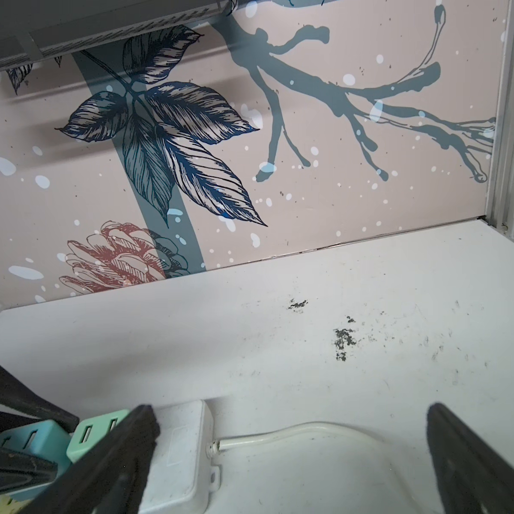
Input: State whether the fingertips appear to the right or left of the white power strip at column 184, row 477 in the image.
Output: Right.
Input: The teal plug at column 93, row 427 stays where it is. Does the white power strip at column 184, row 477 need to be moved left or right to reach it?
Output: Left.
